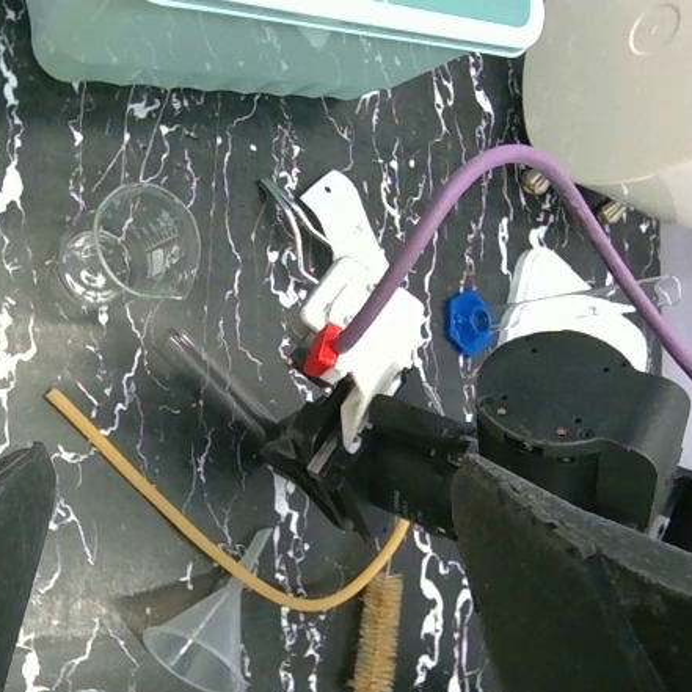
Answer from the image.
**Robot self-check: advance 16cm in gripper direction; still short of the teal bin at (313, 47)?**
Yes

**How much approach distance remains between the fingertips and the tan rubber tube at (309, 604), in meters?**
0.09m ahead.

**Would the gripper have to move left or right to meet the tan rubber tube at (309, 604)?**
Right for the tan rubber tube at (309, 604).

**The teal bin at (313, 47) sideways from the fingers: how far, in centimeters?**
3cm right to line up with the teal bin at (313, 47).

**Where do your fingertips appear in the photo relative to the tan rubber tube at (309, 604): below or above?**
In the photo, the fingertips are above the tan rubber tube at (309, 604).

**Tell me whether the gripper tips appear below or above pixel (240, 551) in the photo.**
The gripper tips appear above pixel (240, 551) in the photo.

